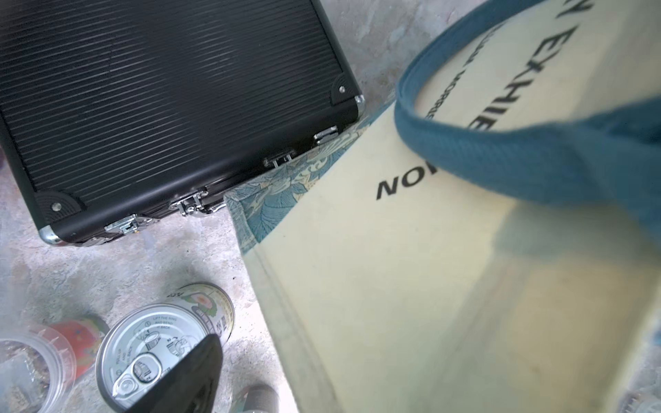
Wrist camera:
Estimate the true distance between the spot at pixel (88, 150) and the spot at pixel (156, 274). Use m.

around 0.121 metres

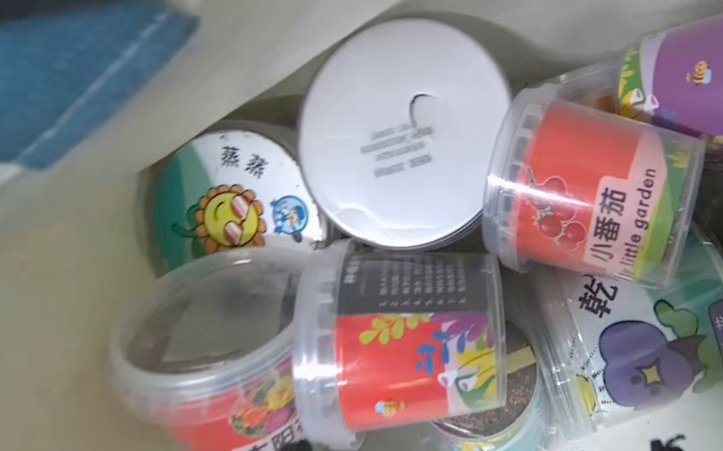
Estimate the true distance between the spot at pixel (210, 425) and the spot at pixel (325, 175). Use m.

around 0.085 metres

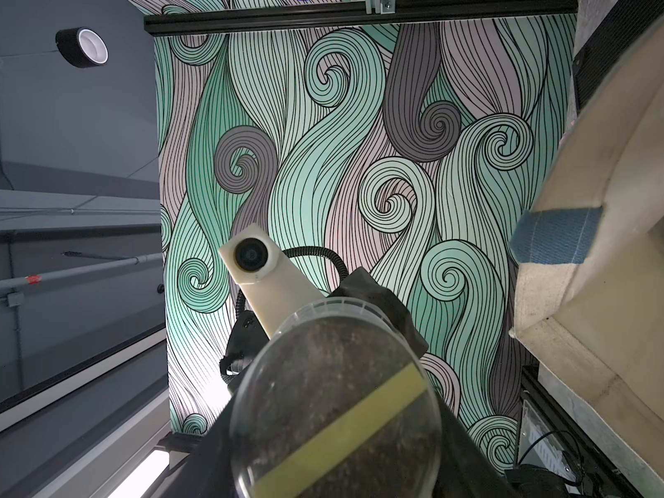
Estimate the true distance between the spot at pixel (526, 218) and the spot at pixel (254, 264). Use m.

around 0.186 metres

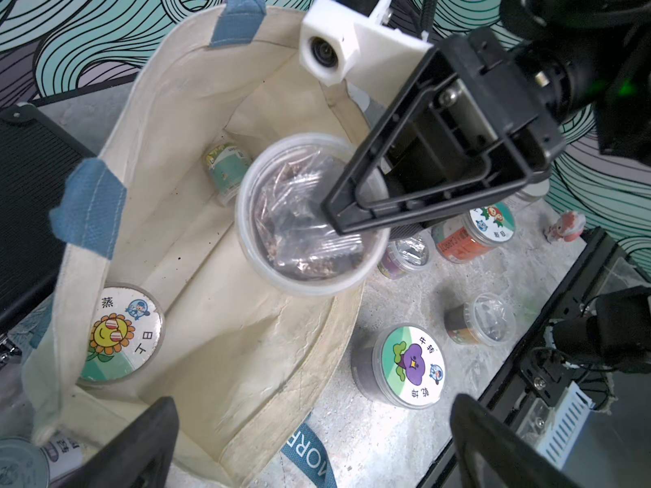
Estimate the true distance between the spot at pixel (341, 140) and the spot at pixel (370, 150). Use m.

around 0.022 metres

